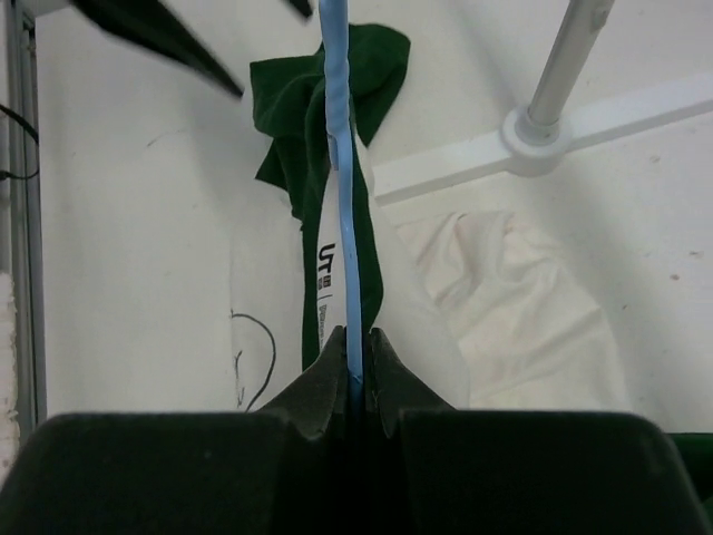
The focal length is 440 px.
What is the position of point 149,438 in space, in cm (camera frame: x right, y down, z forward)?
(-1.5, 1.3, 3.3)

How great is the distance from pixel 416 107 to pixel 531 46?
0.450ft

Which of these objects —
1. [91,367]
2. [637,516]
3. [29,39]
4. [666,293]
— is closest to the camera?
[637,516]

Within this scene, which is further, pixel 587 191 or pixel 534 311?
pixel 587 191

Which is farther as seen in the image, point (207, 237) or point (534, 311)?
point (207, 237)

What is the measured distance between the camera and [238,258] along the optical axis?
0.38 meters

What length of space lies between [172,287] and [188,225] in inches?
2.34

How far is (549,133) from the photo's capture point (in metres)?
0.34

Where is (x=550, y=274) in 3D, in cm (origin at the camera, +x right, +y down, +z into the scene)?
(15.3, 0.4, 33.5)

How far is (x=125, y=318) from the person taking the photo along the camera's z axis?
1.203 ft

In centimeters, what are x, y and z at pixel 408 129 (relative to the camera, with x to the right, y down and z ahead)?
(5.1, -13.0, 40.6)

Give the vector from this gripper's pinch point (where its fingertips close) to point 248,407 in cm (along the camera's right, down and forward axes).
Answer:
(-7.6, 8.0, 17.7)

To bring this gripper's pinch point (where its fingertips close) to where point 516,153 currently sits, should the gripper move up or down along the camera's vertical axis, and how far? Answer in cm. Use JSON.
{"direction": "up", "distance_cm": 11.9}

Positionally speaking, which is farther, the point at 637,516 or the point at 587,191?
the point at 587,191

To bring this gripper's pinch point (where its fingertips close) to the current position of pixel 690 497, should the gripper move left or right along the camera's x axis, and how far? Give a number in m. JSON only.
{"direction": "right", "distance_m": 0.025}

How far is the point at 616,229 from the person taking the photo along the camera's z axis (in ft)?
1.13

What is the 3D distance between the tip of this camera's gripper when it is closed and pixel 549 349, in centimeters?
22.2

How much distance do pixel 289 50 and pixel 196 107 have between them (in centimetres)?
11.6

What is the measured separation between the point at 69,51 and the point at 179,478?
637mm

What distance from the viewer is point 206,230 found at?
1.285ft

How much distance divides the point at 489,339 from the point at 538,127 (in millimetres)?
171

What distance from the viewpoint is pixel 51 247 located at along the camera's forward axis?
0.40 meters

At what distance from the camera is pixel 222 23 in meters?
0.50

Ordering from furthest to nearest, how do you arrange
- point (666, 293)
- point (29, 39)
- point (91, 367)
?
1. point (29, 39)
2. point (91, 367)
3. point (666, 293)

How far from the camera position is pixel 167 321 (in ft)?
1.18

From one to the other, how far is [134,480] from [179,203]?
1.347 feet

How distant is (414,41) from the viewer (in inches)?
17.71
